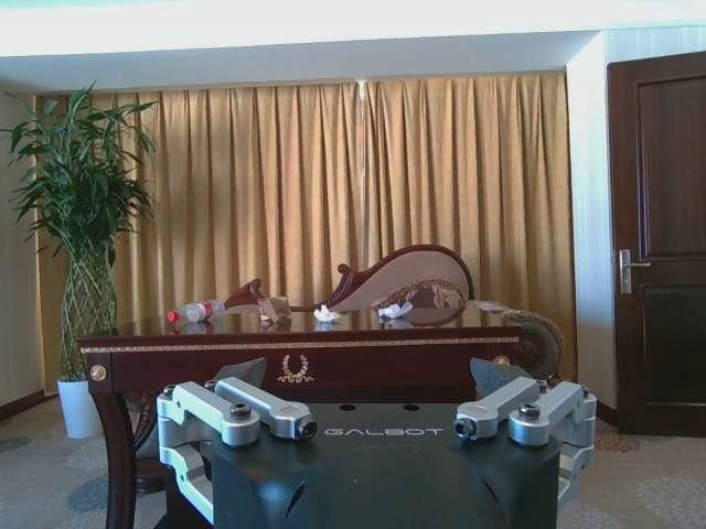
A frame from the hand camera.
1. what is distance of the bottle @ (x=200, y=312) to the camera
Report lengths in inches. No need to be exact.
The bottle @ (x=200, y=312) sits about 54 in away.
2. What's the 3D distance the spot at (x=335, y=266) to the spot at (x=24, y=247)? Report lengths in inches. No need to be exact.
Best guess: 92 in.
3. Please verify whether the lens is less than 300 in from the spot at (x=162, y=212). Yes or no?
yes
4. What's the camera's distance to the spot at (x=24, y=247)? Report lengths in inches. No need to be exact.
126 in from the camera.
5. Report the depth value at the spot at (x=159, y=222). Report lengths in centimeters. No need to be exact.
Estimated at 333 cm.
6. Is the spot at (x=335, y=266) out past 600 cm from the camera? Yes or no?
no
